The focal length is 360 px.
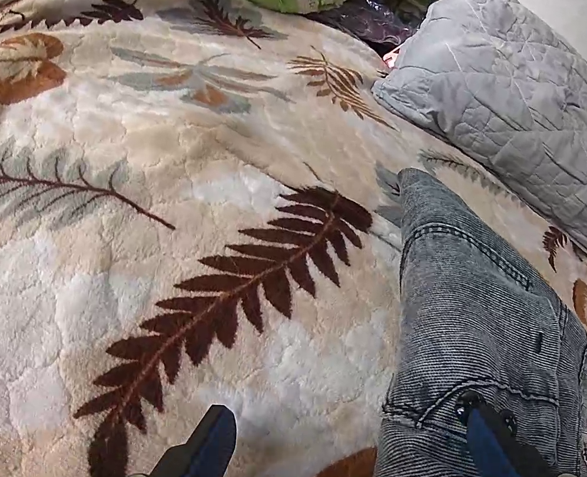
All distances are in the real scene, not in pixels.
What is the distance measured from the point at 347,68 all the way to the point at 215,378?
18.51 inches

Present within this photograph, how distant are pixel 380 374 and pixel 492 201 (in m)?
0.359

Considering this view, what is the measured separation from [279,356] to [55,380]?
3.84 inches

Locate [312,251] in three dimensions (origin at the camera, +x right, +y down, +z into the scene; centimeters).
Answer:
(1.1, 0.7, 20.8)

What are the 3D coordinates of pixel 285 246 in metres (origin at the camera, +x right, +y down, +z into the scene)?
(-0.005, 0.004, 0.200)

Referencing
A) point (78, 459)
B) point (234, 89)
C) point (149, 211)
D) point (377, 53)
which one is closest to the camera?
point (78, 459)

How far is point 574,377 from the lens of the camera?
0.154m

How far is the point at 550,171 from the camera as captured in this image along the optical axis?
1.445 feet

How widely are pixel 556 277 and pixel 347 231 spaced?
14.20 inches

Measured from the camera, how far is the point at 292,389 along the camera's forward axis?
14.6 cm

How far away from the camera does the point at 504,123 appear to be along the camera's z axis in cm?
43.4

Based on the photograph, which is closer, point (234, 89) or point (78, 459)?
point (78, 459)

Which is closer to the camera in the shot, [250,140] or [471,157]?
[250,140]

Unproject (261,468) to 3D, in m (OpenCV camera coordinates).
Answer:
(-0.015, 0.086, 0.117)

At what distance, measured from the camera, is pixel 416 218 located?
0.658 feet

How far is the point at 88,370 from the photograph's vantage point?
0.114 m

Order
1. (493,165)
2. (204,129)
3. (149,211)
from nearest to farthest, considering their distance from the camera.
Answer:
1. (149,211)
2. (204,129)
3. (493,165)

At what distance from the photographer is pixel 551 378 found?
138 millimetres

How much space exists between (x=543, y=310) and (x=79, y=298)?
234 millimetres

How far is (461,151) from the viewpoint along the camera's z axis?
502mm

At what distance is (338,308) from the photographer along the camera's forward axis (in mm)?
188

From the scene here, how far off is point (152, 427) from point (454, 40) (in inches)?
22.29

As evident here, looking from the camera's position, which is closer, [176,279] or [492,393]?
[492,393]
